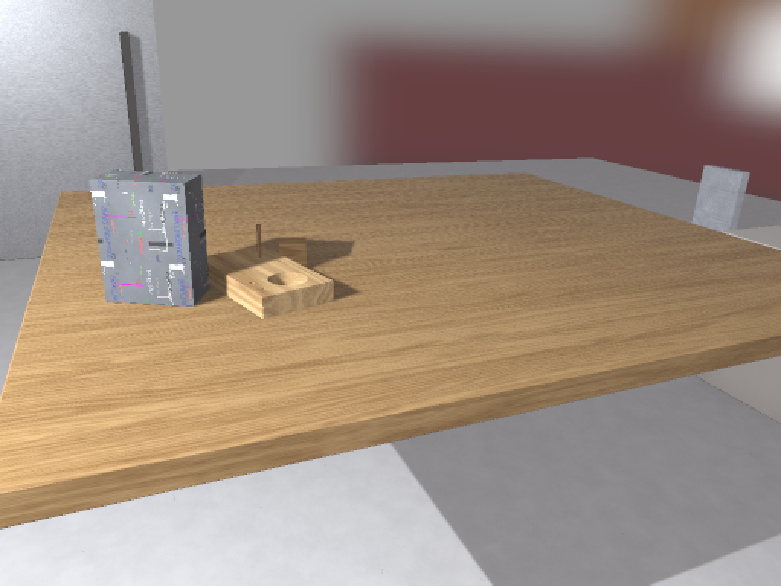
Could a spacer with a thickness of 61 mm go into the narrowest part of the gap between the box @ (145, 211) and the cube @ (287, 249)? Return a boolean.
True

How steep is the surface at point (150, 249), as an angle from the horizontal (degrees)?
About 90 degrees

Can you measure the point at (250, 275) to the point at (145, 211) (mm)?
About 131 mm

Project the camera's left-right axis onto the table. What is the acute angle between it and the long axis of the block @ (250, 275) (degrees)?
About 50 degrees

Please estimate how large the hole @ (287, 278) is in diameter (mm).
About 45 mm

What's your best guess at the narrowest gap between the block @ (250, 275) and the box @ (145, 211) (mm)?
About 8 mm

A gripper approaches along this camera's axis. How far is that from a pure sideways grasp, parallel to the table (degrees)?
About 21 degrees

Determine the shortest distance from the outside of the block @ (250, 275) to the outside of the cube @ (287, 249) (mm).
About 7 mm

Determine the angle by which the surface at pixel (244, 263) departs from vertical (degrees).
About 90 degrees

